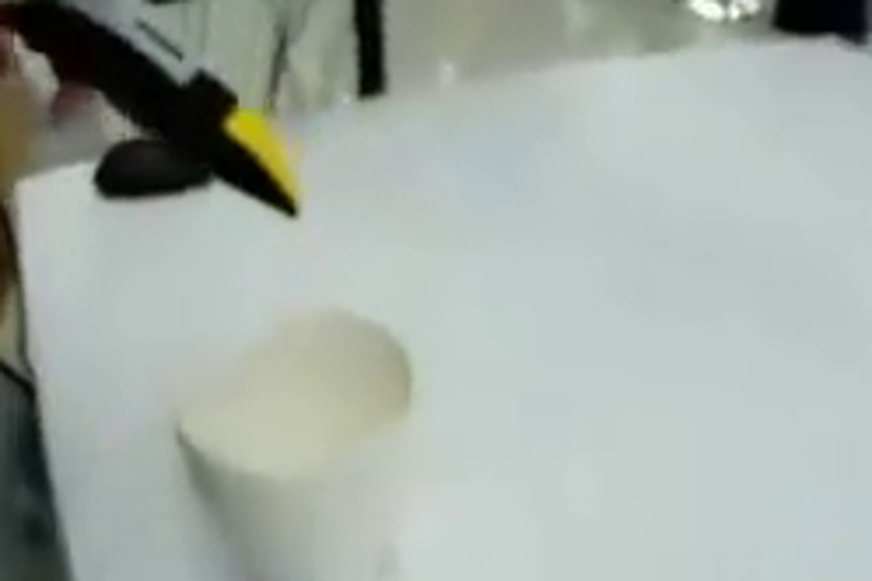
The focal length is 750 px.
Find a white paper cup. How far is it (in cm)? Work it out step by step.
Location: (288, 435)
Edges: (218, 519), (409, 415)
Apparent size = sqrt((409 - 218)**2 + (519 - 415)**2) = 217 px
True size ~ 6.2 cm
Depth = focal length * true size / apparent size = 750 * 6.2 / 217 = 21.4 cm
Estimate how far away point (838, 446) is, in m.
0.312
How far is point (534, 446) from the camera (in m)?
0.335
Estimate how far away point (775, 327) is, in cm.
39.4
